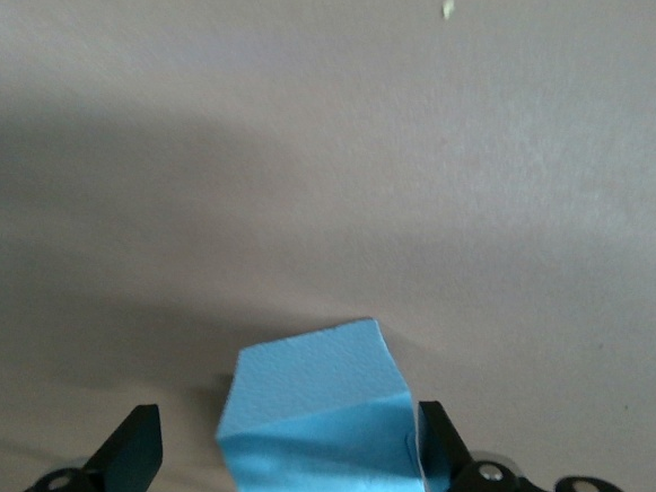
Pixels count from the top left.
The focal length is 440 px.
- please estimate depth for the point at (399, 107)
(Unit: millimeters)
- 165 mm
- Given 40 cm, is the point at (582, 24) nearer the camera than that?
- yes
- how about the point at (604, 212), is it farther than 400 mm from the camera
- no
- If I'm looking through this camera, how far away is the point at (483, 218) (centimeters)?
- 17.7 cm
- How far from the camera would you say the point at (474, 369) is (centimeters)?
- 19.2 cm
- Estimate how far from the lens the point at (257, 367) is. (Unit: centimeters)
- 16.7 cm
